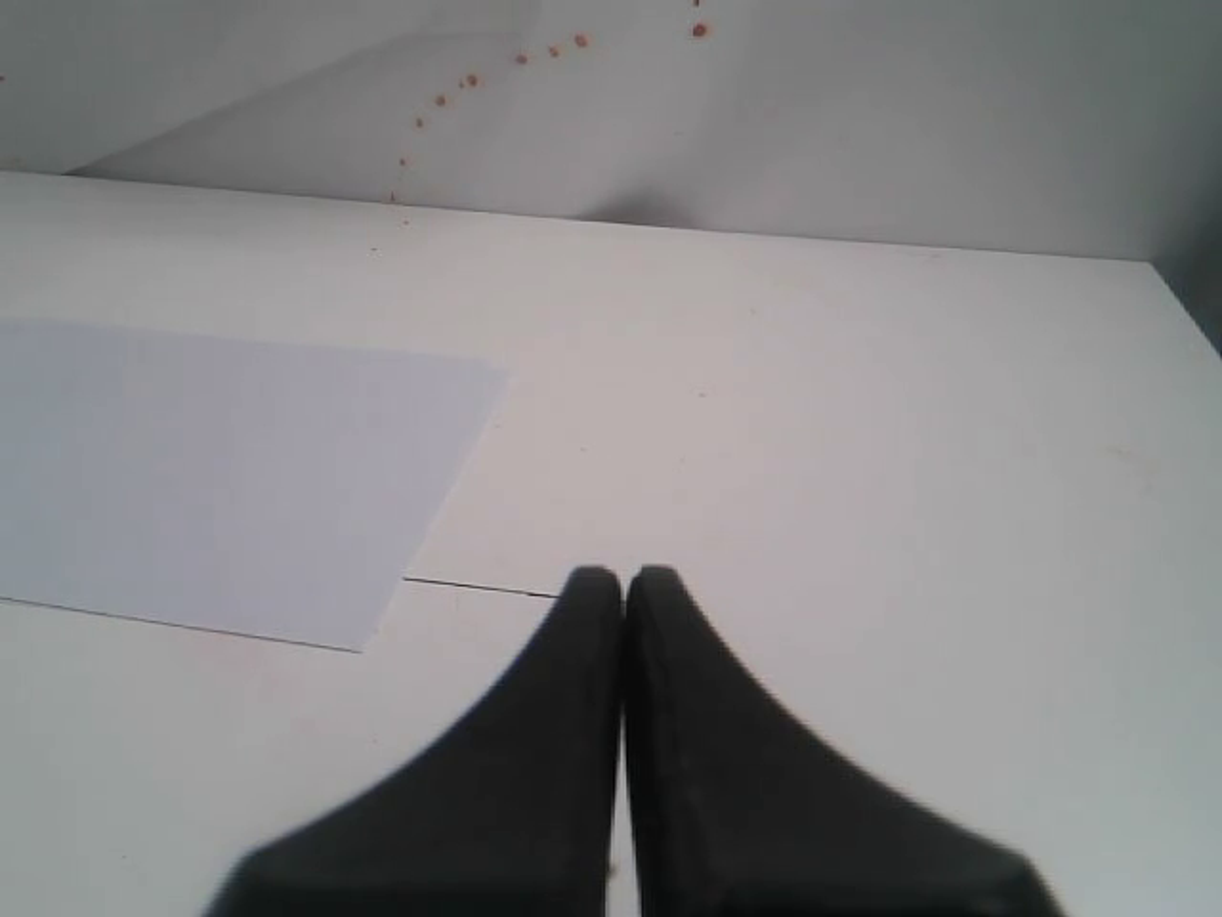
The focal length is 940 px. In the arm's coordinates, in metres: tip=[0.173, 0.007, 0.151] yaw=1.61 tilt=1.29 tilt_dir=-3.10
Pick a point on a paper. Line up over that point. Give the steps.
Paper: at (197, 482)
Going straight down, the gripper lands: below the image
Offset right in the image ~ -0.182 m
Offset up in the image ~ 0.249 m
Image right, in the arm's axes = (cos(yaw), sin(yaw)) = (cos(1.61), sin(1.61)) = (-0.039, 0.999)
Image up, in the arm's axes = (-sin(yaw), cos(yaw)) = (-0.999, -0.039)
Move = offset right * image right + offset up * image up = -0.182 * (-0.039, 0.999) + 0.249 * (-0.999, -0.039) = (-0.242, -0.192) m
Target = tip + move = (0.173, 0.007) + (-0.242, -0.192) = (-0.069, -0.185) m
Length of the move = sqrt((-0.242)**2 + (-0.192)**2) = 0.309 m
Lined up already (within 0.02 m)? 0.309 >= 0.02, so no
